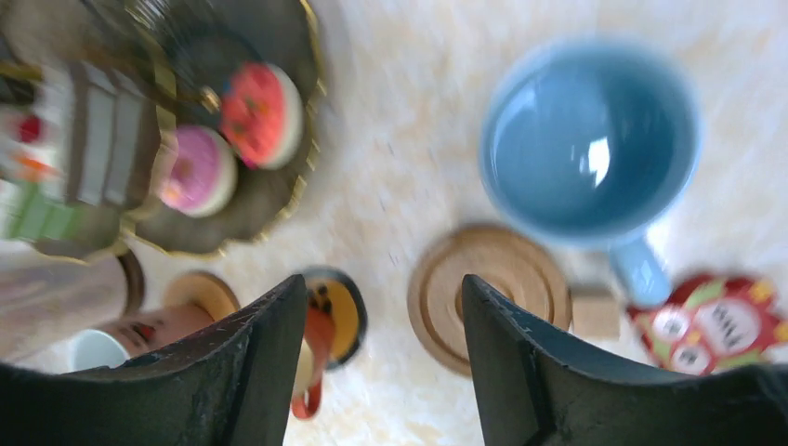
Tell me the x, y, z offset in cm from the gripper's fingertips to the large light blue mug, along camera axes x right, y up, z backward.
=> 12.4, 6.5, -9.7
